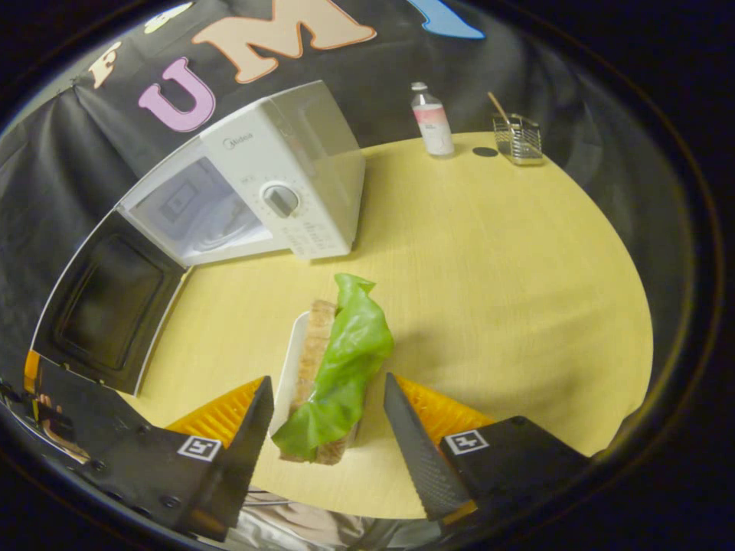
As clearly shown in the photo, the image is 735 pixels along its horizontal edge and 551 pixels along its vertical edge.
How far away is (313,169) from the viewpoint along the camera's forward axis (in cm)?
23.7

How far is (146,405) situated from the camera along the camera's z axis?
0.239 metres

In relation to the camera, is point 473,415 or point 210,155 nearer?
point 473,415

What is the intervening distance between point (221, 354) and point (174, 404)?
139 mm

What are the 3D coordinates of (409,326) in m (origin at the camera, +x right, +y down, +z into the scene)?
(0.043, 0.057, 0.236)

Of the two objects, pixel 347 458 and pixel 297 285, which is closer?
pixel 347 458

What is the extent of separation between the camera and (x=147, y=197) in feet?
0.992

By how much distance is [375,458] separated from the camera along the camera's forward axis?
0.510 feet

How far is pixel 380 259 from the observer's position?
0.308 meters

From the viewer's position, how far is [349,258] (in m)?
0.324

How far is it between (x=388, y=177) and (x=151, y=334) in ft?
1.856

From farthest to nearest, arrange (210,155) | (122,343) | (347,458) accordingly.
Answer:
(122,343), (210,155), (347,458)

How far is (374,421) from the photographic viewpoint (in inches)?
7.08

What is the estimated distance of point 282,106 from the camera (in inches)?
7.08

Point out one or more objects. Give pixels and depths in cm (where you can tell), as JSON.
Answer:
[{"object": "small white dish", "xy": [289, 360]}, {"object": "stick", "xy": [499, 107]}, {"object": "small bottle", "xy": [433, 119], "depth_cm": 34.7}, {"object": "lettuce leaf", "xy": [341, 360]}, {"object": "white microwave", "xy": [280, 180], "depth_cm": 22.9}]

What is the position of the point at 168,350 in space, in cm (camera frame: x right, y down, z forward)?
(-34.6, 15.3, 30.6)

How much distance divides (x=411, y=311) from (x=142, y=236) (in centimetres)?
49.3

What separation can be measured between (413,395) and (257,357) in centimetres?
21.6
